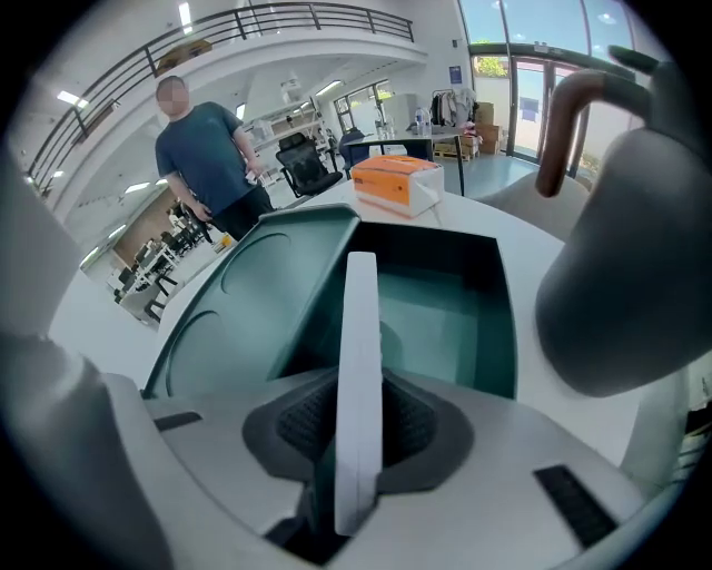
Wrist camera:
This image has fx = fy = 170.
**Question:** What's the distance from my viewpoint to the open dark green container seen at (451, 324) (cm)? Leave out the unit.
**Answer:** 13.6

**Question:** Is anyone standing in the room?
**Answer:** Yes, a person is standing at the left.

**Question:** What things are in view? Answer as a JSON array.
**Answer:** ["green container", "thin white object", "orange and white package", "gripper", "person", "office chair", "tables", "railing", "glass door", "cardboard boxes"]

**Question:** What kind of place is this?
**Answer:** An indoor office or lab space

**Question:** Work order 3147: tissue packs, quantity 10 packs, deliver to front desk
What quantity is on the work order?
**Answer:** 10 packs

